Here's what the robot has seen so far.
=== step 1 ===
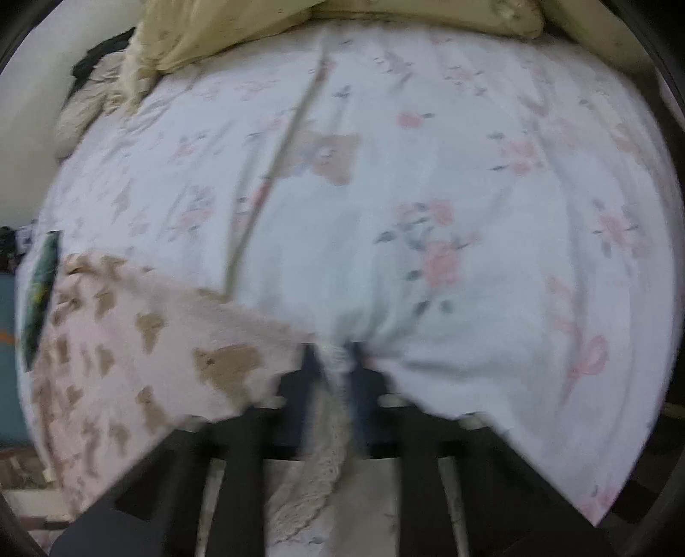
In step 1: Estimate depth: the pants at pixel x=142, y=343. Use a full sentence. The picture puts the pants at pixel x=142, y=343 at a depth of 17.8 cm.
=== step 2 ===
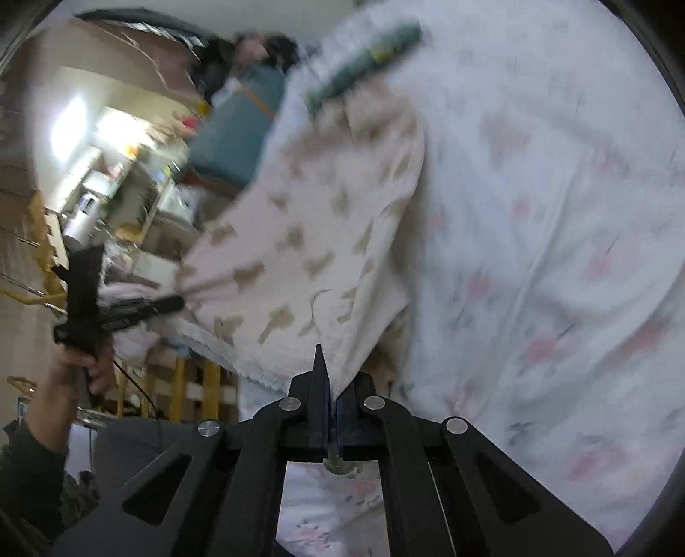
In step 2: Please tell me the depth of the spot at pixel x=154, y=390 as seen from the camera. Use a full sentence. Along the camera's viewing axis, the spot at pixel x=154, y=390 is 138.2 cm out.
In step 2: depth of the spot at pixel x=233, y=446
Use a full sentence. Measured from the camera, the spot at pixel x=233, y=446 is 6.4 cm away.
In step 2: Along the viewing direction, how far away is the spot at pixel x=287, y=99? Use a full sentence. The camera depth at the spot at pixel x=287, y=99 is 77.0 cm.
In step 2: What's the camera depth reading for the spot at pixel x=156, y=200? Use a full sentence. The camera's distance to the spot at pixel x=156, y=200 comes out to 223.8 cm.
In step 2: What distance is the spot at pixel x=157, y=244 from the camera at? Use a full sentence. The camera depth at the spot at pixel x=157, y=244 is 218.4 cm.
